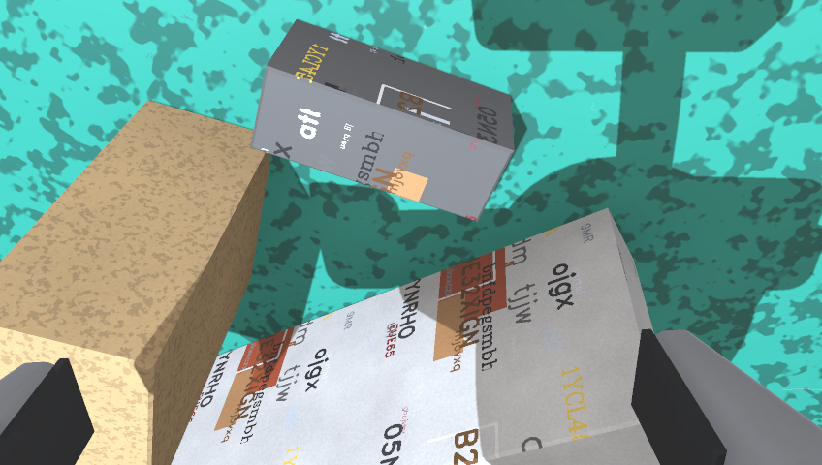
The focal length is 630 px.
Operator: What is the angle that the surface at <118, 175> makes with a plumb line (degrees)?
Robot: 0 deg.
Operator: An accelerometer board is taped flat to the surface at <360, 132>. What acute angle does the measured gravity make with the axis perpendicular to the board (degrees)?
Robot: 0 deg.
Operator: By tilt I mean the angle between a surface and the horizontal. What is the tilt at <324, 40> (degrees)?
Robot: 90 deg.
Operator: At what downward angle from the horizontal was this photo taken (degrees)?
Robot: 51 deg.
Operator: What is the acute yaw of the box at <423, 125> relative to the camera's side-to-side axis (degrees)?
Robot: 18 deg.
